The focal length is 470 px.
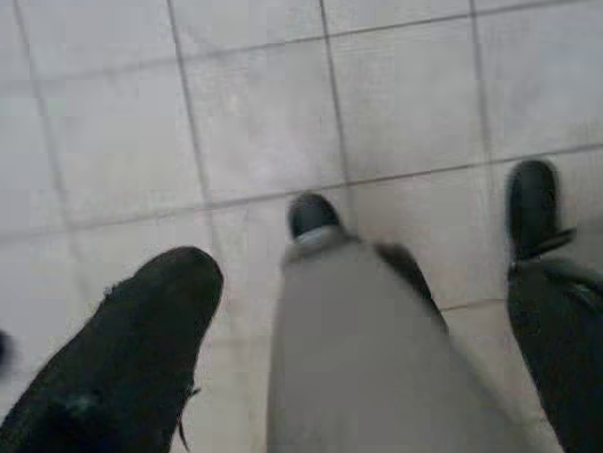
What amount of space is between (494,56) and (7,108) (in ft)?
2.08

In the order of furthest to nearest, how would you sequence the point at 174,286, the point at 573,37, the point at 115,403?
the point at 573,37 > the point at 174,286 > the point at 115,403

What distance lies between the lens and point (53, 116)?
0.62 metres

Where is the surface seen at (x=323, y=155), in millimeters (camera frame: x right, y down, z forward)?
(29, -92, 609)

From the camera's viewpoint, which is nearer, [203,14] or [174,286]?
[174,286]

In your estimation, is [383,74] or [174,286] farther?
[383,74]

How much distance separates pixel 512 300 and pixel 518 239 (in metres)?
0.55

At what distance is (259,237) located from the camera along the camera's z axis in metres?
0.63

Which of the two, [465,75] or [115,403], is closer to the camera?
[115,403]

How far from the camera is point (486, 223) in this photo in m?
0.61

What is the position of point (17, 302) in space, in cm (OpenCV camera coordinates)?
(-39.4, 10.7, 65.3)

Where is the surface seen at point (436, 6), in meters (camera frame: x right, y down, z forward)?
(0.171, -0.279, 0.583)

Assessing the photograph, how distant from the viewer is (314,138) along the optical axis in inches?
23.92

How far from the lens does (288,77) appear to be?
601 millimetres

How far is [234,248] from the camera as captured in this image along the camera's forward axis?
0.63m

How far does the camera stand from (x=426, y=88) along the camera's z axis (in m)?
0.59

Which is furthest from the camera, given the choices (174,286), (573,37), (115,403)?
(573,37)

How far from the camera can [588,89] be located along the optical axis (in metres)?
0.59

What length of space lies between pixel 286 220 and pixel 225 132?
0.461 ft

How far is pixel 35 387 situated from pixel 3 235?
68.4 cm

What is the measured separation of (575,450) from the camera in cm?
7.3

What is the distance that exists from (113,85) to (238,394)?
450 mm

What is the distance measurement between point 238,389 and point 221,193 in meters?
0.28
